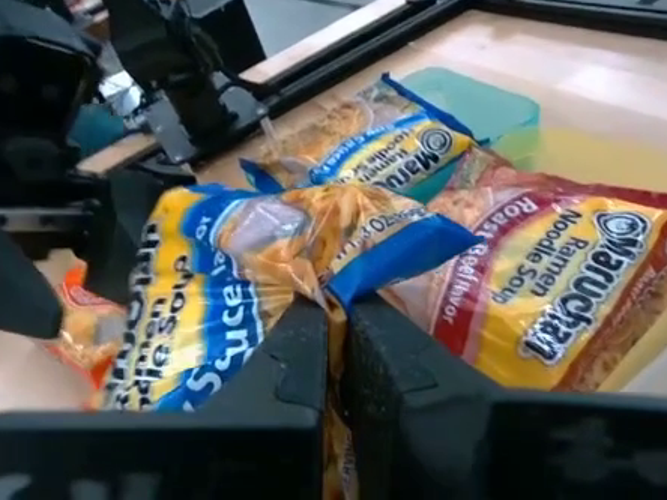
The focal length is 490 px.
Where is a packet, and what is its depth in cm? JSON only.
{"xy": [544, 290], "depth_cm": 20.3}
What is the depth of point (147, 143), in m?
0.650
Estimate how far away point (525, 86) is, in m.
0.459
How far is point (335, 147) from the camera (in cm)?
35.3
